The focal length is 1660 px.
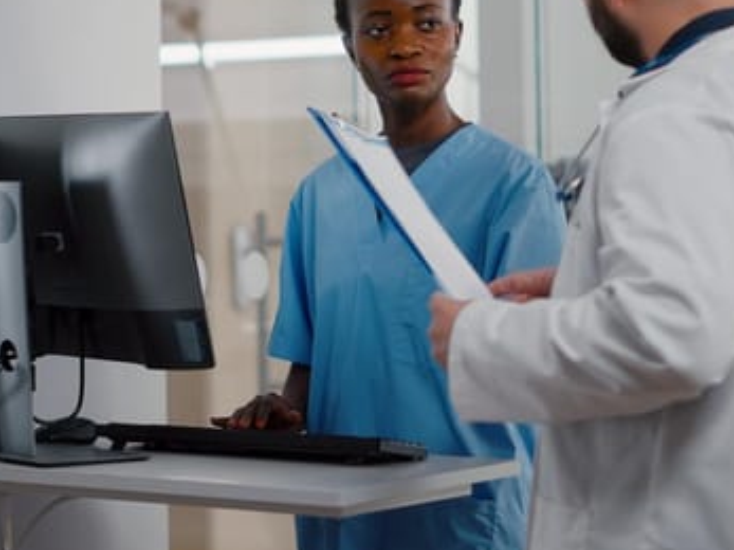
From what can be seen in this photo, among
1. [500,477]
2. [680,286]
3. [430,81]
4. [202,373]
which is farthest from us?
[202,373]

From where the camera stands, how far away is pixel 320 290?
7.22 feet

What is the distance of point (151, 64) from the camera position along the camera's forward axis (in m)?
2.60

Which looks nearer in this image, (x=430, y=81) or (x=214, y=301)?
(x=430, y=81)

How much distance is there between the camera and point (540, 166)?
2153 millimetres

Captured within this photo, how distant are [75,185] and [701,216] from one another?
0.83 metres

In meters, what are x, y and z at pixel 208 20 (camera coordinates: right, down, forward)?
(-0.29, -0.46, 3.00)

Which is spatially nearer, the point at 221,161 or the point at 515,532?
the point at 515,532

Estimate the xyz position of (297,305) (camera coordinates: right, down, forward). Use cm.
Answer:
(-10, 4, 227)

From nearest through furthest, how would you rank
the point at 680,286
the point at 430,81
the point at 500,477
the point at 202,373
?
the point at 680,286 → the point at 500,477 → the point at 430,81 → the point at 202,373

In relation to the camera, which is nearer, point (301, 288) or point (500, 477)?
point (500, 477)

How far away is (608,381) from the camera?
1401 millimetres

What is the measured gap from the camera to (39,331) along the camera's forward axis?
6.61 feet

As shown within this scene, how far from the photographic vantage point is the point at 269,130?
3.05m

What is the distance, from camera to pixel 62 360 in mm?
2370

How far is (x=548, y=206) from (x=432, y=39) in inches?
11.5

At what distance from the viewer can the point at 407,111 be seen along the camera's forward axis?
223 centimetres

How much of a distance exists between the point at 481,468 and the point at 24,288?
22.4 inches

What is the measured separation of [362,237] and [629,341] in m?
0.84

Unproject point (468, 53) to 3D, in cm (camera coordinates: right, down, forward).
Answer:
(18, -40, 299)

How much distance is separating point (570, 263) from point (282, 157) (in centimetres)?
158

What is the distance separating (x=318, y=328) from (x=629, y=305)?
889mm

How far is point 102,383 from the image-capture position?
247 centimetres
